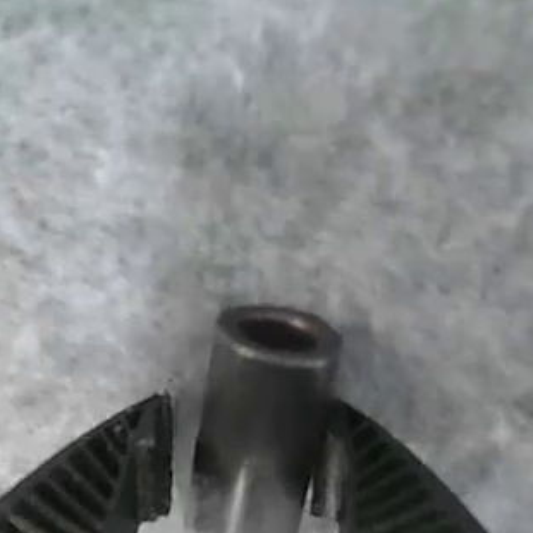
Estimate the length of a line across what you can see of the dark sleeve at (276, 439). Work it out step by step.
Real span ~ 1.9 cm
Edges: (199, 426), (323, 447)
Span in the image = sqrt((323 - 199)**2 + (447 - 426)**2) = 126 px
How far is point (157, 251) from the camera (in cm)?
11.7
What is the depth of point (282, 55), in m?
0.106
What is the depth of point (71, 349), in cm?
12.3
